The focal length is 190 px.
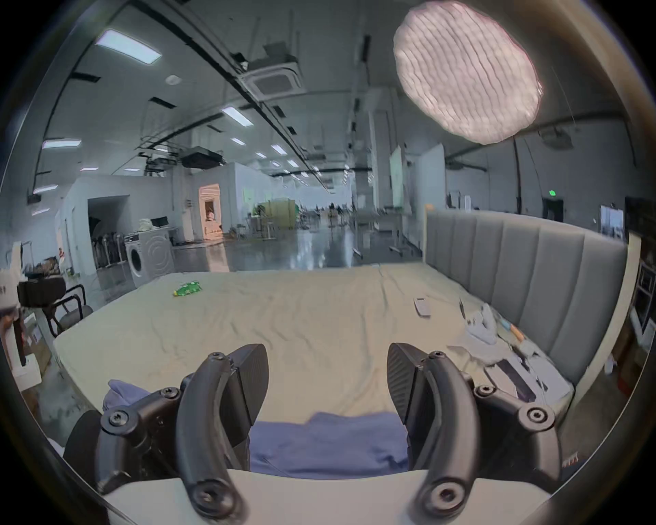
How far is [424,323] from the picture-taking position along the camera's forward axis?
57.4 centimetres

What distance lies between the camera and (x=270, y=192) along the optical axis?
291.14 inches

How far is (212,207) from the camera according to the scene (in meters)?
6.72

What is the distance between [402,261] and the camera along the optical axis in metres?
3.02

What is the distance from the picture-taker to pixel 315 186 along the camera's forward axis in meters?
7.30

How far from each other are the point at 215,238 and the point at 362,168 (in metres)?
6.28

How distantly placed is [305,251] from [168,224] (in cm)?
586.5

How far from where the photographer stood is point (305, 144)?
284.55 inches

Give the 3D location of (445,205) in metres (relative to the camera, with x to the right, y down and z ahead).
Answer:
(1.663, -0.799, 2.349)

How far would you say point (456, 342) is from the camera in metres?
0.45

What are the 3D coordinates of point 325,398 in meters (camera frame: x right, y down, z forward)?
(-0.006, 0.286, 0.345)

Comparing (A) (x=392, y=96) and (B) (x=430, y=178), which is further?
(A) (x=392, y=96)

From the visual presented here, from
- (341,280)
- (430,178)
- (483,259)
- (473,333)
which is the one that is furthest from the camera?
(430,178)

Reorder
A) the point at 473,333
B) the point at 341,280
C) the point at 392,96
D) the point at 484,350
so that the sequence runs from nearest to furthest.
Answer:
1. the point at 484,350
2. the point at 473,333
3. the point at 341,280
4. the point at 392,96

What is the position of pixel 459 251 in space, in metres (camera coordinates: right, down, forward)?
(0.622, -0.053, 0.785)

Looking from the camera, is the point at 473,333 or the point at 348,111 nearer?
the point at 473,333

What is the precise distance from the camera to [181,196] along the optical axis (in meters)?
5.83

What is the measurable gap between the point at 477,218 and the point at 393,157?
13.599 ft

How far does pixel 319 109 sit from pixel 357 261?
258.22 inches

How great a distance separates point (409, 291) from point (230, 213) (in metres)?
7.37

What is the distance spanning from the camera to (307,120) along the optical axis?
6611 mm

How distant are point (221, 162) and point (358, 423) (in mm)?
8424

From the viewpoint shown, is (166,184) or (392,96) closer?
(392,96)
